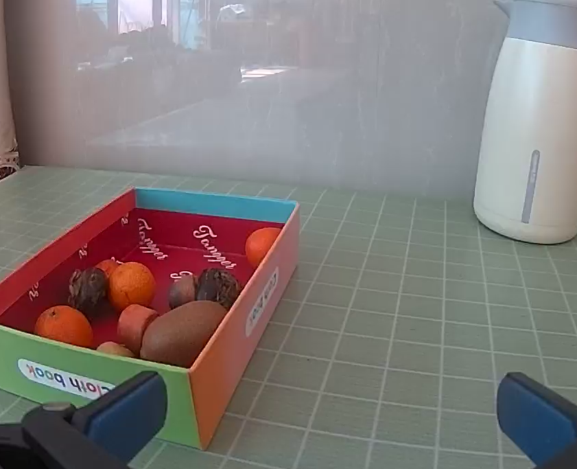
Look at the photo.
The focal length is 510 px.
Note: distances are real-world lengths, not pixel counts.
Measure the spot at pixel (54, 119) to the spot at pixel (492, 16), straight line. ~67.8 cm
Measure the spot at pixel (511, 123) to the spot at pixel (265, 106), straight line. ~32.4 cm
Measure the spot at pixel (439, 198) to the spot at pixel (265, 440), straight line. ~43.2 cm
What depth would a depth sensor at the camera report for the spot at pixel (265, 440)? Its depth is about 26.9 cm.
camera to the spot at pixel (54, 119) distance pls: Looks like 77.6 cm.
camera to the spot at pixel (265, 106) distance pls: Around 66.6 cm.
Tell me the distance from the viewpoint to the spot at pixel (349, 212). 57.7 cm.
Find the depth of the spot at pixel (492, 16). Its depth is about 53.7 cm.
